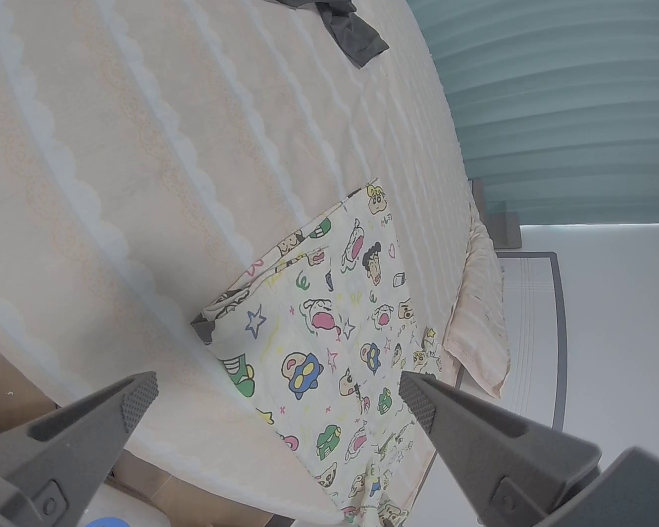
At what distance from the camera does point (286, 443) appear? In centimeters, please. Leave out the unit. 23
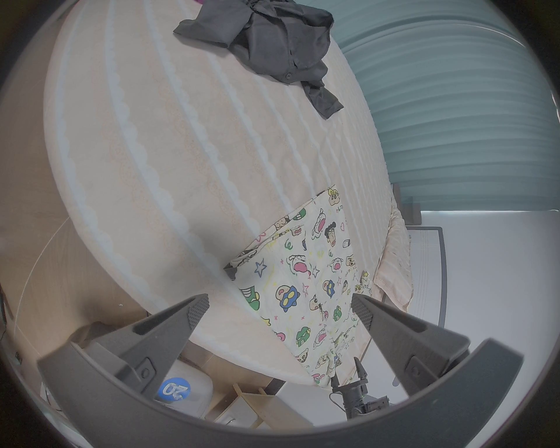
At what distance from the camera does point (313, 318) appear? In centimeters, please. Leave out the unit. 29
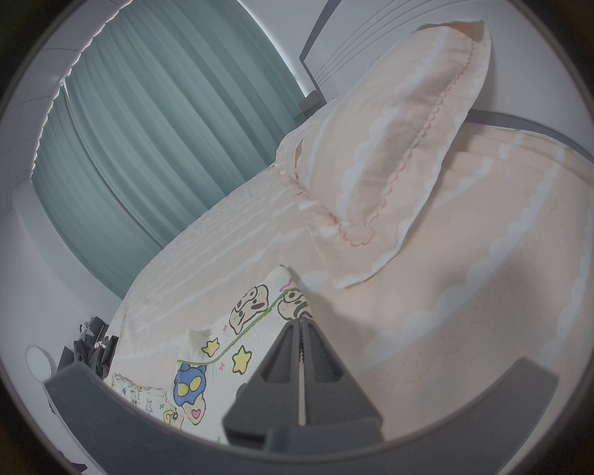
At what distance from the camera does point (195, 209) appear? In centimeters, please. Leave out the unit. 118
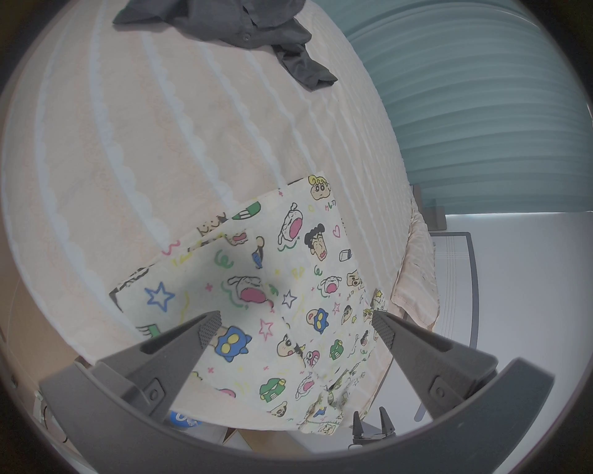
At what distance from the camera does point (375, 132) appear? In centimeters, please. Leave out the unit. 52
